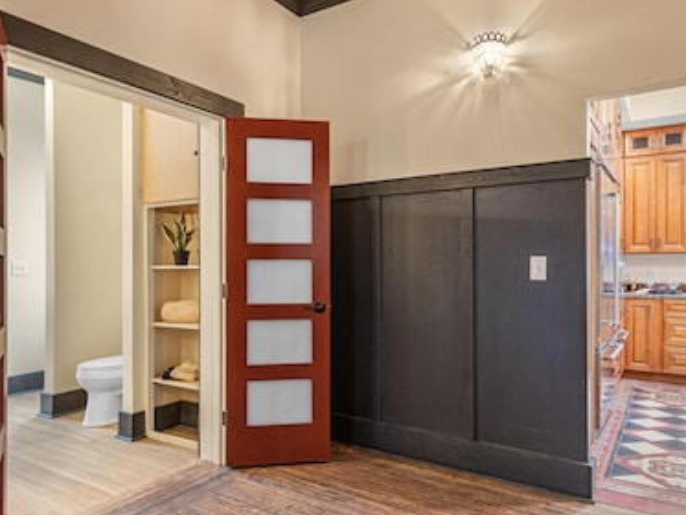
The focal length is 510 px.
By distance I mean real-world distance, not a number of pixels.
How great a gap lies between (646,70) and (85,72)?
282cm

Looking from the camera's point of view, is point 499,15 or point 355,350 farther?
point 355,350

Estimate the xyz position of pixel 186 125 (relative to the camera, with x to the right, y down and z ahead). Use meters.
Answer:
(-1.11, -0.94, 3.70)

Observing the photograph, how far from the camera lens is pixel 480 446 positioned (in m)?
3.07

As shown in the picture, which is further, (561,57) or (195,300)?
(195,300)

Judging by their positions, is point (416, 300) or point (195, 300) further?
point (195, 300)

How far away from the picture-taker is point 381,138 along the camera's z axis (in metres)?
3.52

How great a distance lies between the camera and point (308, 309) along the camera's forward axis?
329cm

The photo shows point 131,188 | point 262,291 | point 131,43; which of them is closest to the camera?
point 131,43

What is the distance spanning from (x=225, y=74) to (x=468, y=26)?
1.57 meters

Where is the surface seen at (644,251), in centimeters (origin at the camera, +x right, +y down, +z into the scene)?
(362, -8, 604)

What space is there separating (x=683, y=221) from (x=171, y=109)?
5.69 m

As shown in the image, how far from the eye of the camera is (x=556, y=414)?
2832 mm

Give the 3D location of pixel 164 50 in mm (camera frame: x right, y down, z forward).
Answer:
(-1008, -1173, 2929)

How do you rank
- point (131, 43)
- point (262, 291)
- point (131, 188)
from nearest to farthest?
point (131, 43) < point (262, 291) < point (131, 188)

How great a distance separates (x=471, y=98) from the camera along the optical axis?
316 cm

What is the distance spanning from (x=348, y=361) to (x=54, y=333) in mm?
2548

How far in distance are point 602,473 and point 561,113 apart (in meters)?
2.19

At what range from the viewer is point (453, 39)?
3.23 metres

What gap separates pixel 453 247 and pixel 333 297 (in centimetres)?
98

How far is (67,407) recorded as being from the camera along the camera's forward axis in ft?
14.4

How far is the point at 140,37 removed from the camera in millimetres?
2792

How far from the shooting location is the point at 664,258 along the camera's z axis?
20.2ft
